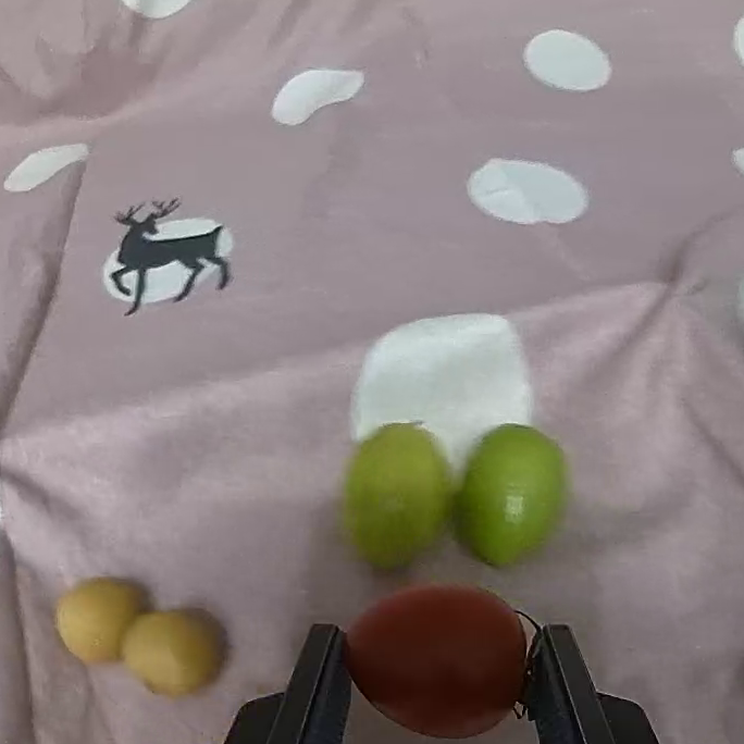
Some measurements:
width of the dark red tomato located at 435,660? A rough figure will do.
Close to 3 cm.

distance from camera to the bedspread located at 253,54? A rough figure will do.
Depth: 42 cm.

